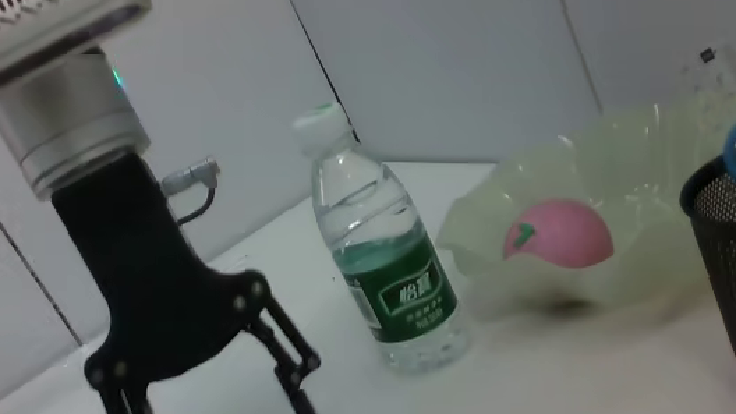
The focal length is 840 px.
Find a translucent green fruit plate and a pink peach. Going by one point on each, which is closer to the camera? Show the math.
Translucent green fruit plate: pixel (639, 170), depth ~ 60.4 cm
Pink peach: pixel (559, 233), depth ~ 50.9 cm
Compare the depths: 50.9 < 60.4
Answer: pink peach
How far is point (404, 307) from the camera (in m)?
0.517
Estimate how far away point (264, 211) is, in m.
0.992
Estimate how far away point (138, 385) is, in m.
0.405
